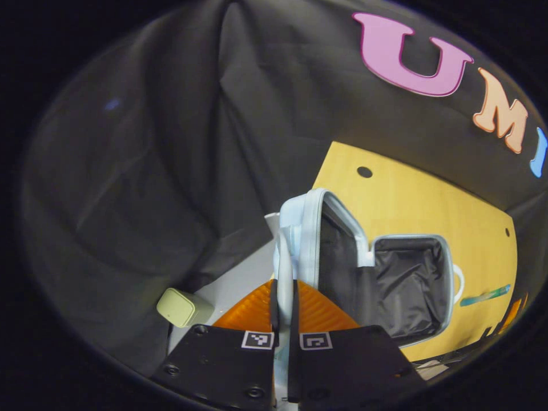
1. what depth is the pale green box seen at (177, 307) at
Roughly 22.9 inches from the viewpoint.
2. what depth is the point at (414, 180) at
Roughly 15.4 inches from the viewpoint.
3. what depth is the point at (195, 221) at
Roughly 24.8 inches from the viewpoint.
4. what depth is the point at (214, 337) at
Roughly 2.2 inches from the viewpoint.
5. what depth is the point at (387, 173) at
Roughly 16.1 inches from the viewpoint.
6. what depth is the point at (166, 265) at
Roughly 21.8 inches from the viewpoint.
